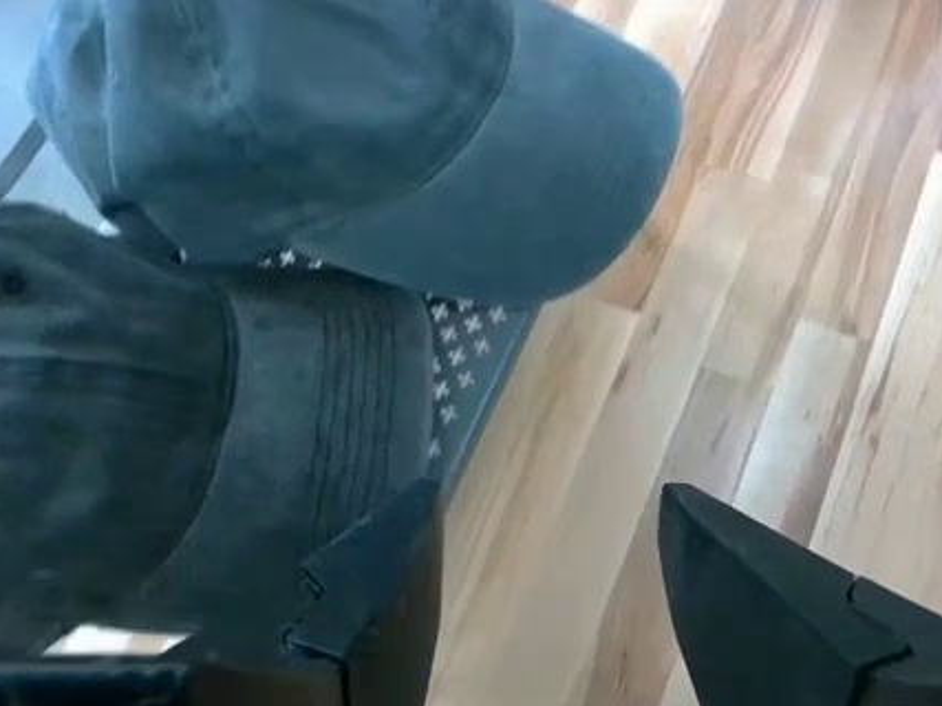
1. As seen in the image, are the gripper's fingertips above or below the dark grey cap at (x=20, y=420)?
below
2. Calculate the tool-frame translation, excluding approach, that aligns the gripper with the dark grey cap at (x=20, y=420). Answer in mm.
164 millimetres left; 29 millimetres down
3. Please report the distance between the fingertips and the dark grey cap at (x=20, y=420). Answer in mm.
~204 millimetres
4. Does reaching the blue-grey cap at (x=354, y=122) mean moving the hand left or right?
left
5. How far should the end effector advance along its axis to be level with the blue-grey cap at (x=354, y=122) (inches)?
~7.2 inches
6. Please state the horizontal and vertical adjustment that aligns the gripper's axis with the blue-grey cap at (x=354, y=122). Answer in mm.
60 millimetres left; 63 millimetres up
